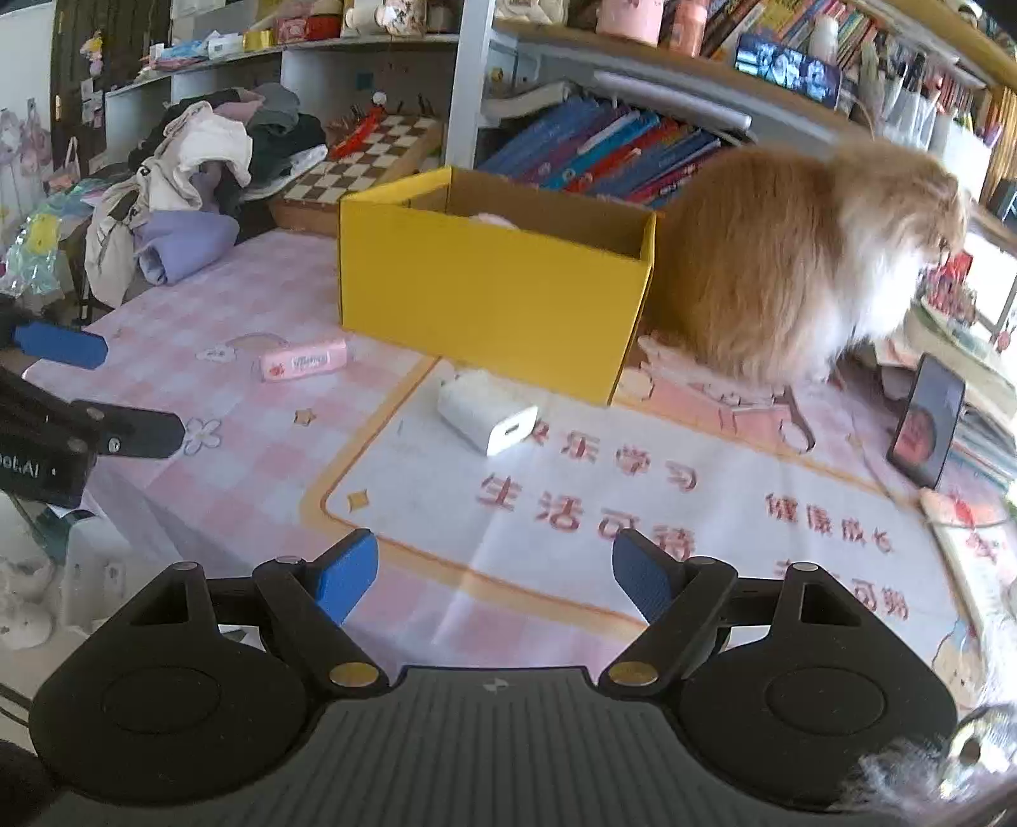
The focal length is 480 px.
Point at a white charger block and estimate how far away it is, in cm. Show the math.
Pixel: (478, 406)
Edge pixels: (443, 385), (524, 439)
Size in pixels = √((524 − 443)² + (439 − 385)²) = 97 px
Real size ≈ 6.3 cm
Depth = focal length × real size / size in pixels = 480 × 6.3 / 97 = 31.2 cm
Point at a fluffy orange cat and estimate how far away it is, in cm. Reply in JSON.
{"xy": [785, 256], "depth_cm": 36.0}
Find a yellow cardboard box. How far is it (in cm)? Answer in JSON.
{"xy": [541, 303], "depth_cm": 32.0}
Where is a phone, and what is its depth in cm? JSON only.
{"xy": [771, 62], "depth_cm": 40.8}
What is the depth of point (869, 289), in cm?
33.8
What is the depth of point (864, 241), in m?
0.31
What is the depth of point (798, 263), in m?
0.36
